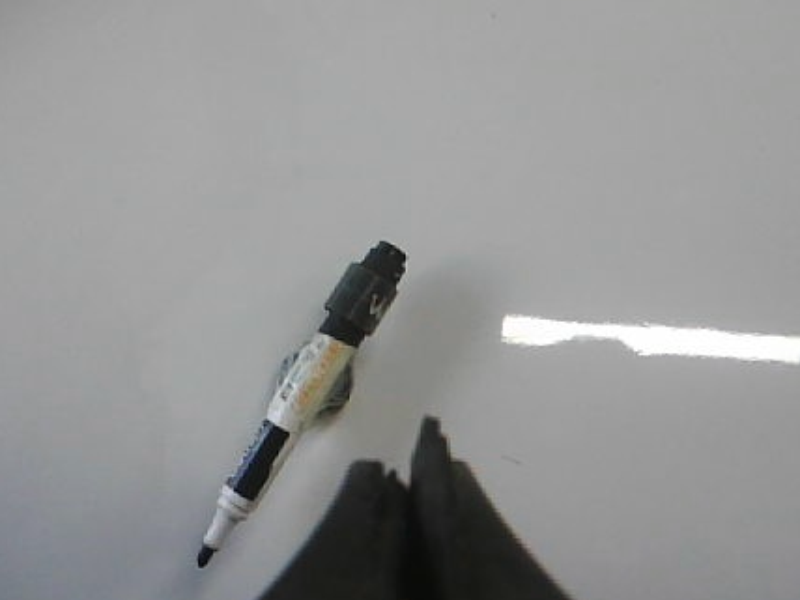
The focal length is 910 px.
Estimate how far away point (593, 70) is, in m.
0.379
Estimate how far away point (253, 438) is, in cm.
36.4
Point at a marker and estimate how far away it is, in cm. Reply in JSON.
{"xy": [363, 294], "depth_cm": 34.0}
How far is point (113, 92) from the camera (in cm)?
38.1
